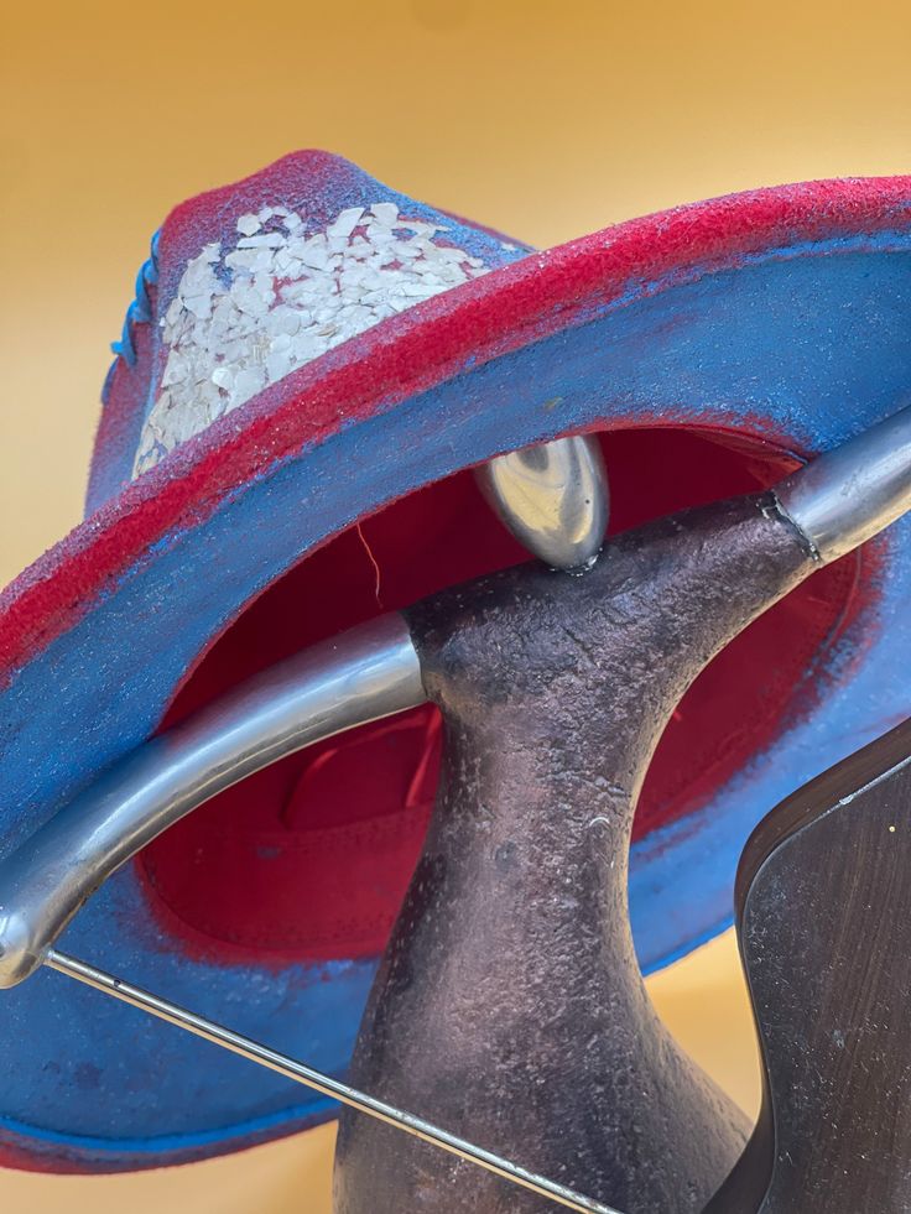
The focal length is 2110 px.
Prompt: Of the hat crown and the red interior lining, which one is farther from the camera?
[1] the red interior lining [2] the hat crown
Response: [1]

Prompt: Where along the depth axis is the blue stitching, counting from the camera?
[1] 58.4 centimetres [2] 202.5 centimetres [3] 108.7 centimetres [4] 31.4 centimetres
Response: [1]

Prompt: Could you tell me how far apart the blue stitching near 135,313 and the red interior lining near 386,776 really are?
[1] 15.5 centimetres [2] 22.3 centimetres
Response: [1]

Prompt: Report the longest visible dimension of the red interior lining.
[1] 22.1 centimetres [2] 13.0 centimetres [3] 37.5 centimetres
Response: [1]

